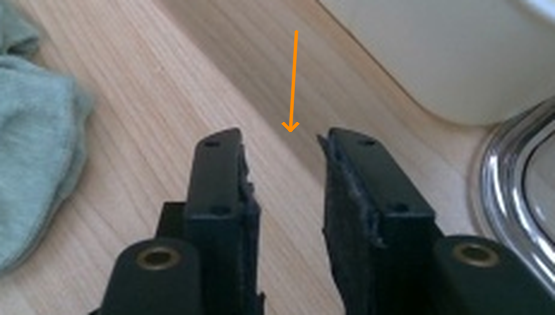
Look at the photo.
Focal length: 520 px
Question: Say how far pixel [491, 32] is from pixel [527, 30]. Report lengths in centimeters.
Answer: 1.0 cm

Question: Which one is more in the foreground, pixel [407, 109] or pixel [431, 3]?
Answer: pixel [431, 3]

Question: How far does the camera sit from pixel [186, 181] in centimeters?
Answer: 16.8 cm

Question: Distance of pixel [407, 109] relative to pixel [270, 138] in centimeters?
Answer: 4.8 cm

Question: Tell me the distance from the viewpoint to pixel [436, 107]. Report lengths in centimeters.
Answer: 16.9 cm

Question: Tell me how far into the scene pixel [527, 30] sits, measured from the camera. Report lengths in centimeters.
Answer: 10.9 cm

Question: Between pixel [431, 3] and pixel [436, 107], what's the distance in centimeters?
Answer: 4.7 cm

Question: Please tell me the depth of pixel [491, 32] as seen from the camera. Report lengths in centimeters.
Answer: 11.9 cm

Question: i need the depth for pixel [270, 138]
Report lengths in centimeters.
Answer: 17.4 cm

